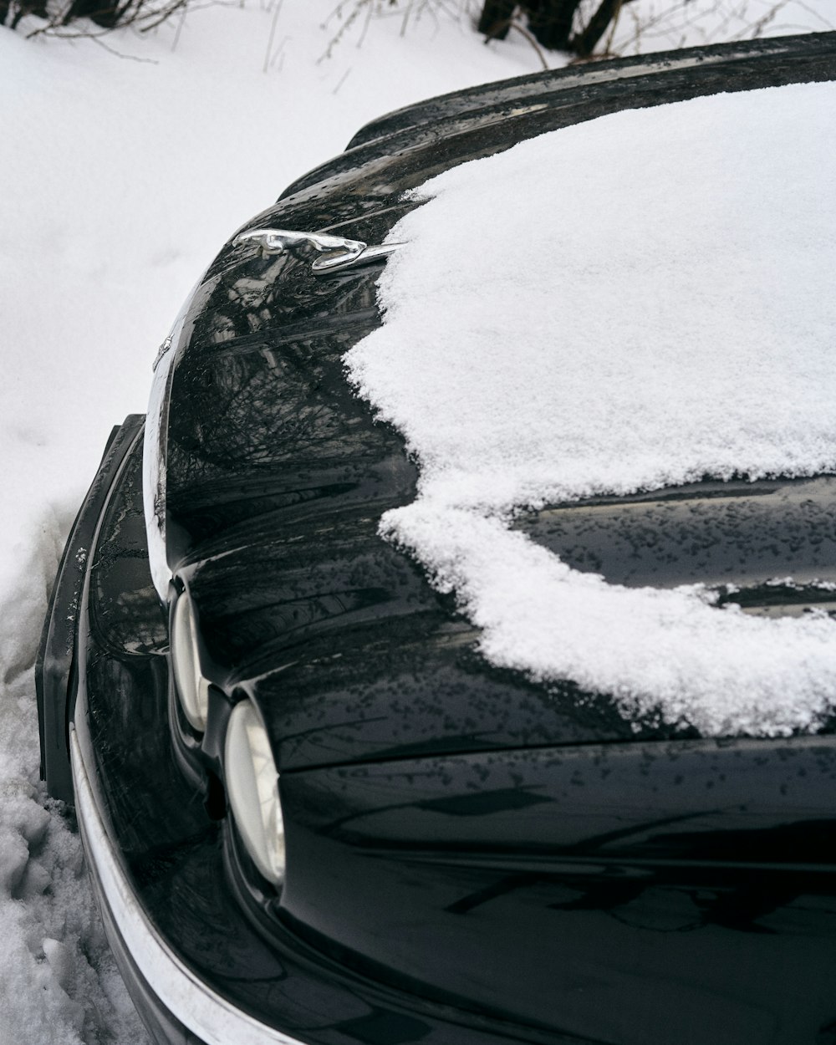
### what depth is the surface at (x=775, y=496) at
Close to 128 cm.

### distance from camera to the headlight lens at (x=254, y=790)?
The depth is 124 cm.

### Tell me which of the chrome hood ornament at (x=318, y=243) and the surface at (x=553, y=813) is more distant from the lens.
the chrome hood ornament at (x=318, y=243)

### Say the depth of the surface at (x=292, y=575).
129 cm or so.

